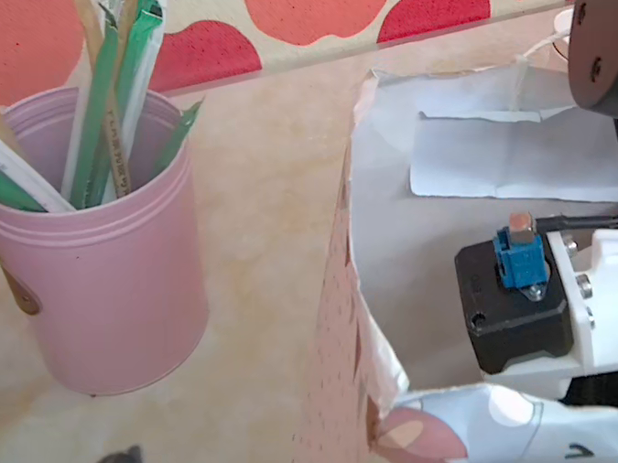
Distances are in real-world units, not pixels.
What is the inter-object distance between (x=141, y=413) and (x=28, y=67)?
0.338 meters

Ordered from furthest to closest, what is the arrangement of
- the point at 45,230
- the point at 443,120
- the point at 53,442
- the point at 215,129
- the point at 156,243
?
the point at 215,129 → the point at 53,442 → the point at 156,243 → the point at 45,230 → the point at 443,120

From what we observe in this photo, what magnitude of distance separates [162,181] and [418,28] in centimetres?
52.3

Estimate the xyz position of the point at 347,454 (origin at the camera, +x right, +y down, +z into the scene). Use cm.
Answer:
(1.1, 4.7, 15.3)

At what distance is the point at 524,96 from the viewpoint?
0.686 ft

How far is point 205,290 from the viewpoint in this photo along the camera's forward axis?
1.530ft

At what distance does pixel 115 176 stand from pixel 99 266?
0.052m

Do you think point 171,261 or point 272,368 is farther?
point 272,368

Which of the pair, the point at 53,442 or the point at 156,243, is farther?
the point at 53,442

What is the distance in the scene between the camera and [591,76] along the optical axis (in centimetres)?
14.2

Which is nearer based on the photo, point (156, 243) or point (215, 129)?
point (156, 243)

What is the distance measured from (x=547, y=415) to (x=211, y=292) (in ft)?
1.291

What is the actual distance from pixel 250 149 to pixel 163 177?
25.5cm

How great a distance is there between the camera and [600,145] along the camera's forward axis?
0.222 metres

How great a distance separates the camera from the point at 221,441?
1.411ft

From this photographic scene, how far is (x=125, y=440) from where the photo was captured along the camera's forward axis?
0.433 meters

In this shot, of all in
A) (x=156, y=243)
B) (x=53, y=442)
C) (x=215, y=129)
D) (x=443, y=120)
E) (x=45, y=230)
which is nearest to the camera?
(x=443, y=120)

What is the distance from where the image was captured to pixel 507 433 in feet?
0.419

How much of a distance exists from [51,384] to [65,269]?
12.2 centimetres

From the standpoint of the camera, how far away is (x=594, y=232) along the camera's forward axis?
0.182m

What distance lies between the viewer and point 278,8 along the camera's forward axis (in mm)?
675

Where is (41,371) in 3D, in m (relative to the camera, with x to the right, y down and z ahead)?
(-0.163, 0.079, 0.462)

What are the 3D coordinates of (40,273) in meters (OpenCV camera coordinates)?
(-0.134, 0.016, 0.367)
